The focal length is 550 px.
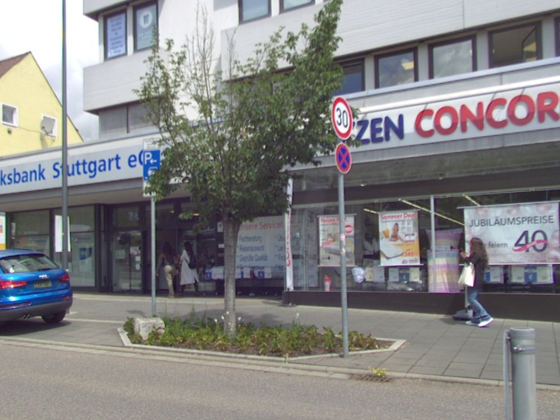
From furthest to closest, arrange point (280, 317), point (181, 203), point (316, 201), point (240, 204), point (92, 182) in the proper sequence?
point (181, 203), point (92, 182), point (316, 201), point (280, 317), point (240, 204)

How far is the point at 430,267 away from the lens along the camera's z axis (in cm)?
1249

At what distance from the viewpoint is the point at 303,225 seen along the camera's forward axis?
16.1 metres

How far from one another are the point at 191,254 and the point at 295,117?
8.74 meters

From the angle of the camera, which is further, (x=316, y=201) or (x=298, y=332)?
(x=316, y=201)

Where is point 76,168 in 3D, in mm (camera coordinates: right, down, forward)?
(-6127, -1226, 16129)

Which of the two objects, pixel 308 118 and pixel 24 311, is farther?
pixel 24 311

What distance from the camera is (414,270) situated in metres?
13.3

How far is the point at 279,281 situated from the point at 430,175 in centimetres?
494

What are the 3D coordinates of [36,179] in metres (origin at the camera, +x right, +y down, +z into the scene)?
(-7.74, -0.95, 16.87)

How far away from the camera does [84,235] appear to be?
19.1 meters

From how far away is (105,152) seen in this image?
52.2 feet

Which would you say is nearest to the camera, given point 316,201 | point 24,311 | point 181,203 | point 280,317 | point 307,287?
point 24,311

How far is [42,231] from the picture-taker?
22122 millimetres

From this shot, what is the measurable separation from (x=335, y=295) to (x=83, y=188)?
833 cm

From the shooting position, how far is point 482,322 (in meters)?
10.4

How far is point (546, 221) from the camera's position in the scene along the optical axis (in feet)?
37.3

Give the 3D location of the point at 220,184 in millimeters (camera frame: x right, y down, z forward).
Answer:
(-930, -383, 8537)

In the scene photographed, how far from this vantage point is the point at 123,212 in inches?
788

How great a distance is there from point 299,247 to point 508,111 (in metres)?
5.61

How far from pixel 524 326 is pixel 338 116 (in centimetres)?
538

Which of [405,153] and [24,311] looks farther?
[405,153]

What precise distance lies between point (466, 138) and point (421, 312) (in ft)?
11.8
